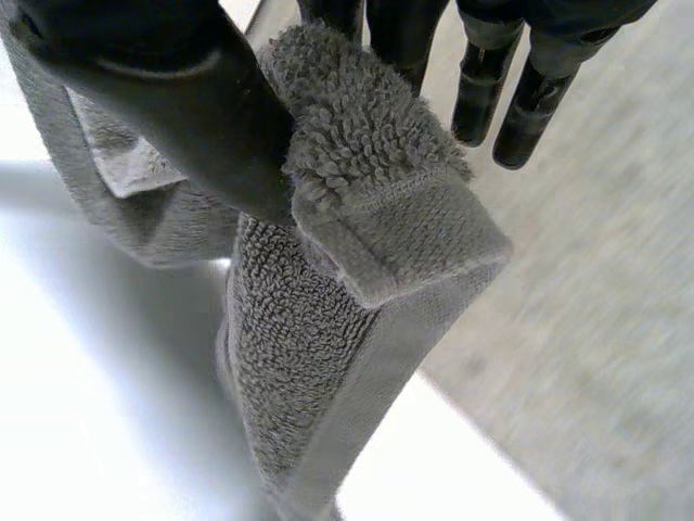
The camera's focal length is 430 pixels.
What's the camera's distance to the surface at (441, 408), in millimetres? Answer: 618 millimetres
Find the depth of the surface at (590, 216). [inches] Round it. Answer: 22 inches
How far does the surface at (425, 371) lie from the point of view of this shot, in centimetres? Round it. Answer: 67 centimetres
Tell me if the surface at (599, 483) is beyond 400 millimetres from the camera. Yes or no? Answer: Yes
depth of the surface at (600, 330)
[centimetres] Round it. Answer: 54 centimetres
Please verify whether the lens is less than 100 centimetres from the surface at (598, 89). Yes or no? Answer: Yes
